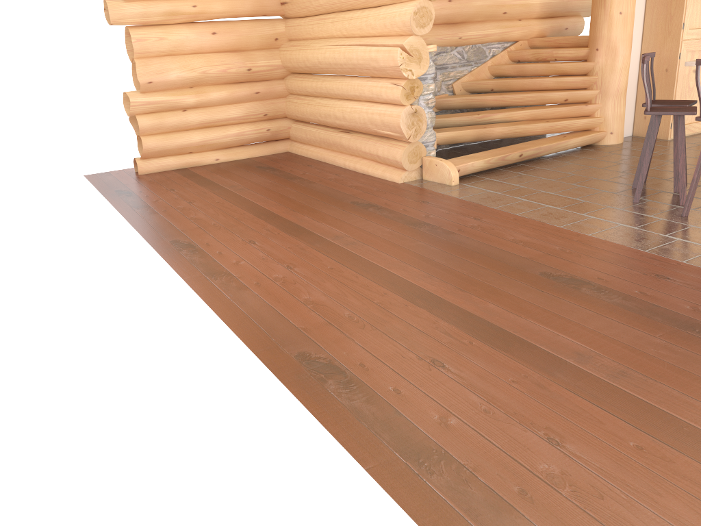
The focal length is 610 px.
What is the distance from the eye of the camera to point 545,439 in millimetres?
2617

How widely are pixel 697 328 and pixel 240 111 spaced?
284 inches

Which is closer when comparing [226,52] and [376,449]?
[376,449]

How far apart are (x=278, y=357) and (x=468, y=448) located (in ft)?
4.18

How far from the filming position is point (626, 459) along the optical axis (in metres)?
2.47

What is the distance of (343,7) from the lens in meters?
7.66

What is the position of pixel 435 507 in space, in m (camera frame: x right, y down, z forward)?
(0.32, 0.92, 2.28)

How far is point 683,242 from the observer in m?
4.73

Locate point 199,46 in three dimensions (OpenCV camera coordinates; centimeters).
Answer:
(-213, -305, 855)

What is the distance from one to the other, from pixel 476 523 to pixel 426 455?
0.42m

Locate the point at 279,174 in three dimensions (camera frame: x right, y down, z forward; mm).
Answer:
(-942, -1179, 8071)

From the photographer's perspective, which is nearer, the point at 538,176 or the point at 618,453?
the point at 618,453

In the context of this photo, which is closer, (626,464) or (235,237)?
(626,464)

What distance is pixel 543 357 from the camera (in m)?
3.25

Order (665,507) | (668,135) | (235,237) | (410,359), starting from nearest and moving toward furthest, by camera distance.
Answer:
(665,507) < (410,359) < (235,237) < (668,135)

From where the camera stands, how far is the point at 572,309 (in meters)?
3.77

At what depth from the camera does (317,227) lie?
5.74m

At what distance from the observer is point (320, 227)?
573 centimetres

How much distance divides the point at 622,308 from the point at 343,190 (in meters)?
3.87

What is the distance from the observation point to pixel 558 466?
245 cm

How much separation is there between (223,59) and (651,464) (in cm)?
789

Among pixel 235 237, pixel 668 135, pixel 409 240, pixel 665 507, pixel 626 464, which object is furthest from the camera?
pixel 668 135

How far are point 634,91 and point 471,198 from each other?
4.23 m
